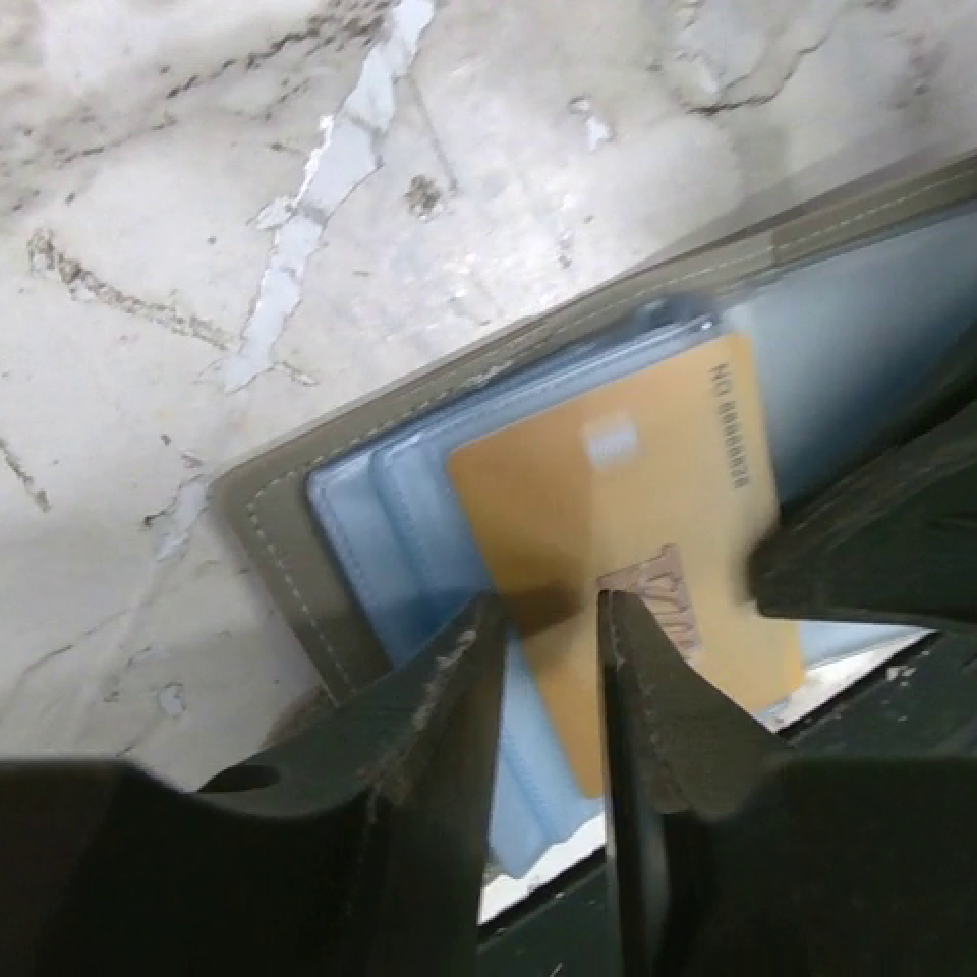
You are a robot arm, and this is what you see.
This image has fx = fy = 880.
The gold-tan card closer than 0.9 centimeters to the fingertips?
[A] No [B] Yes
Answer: [A]
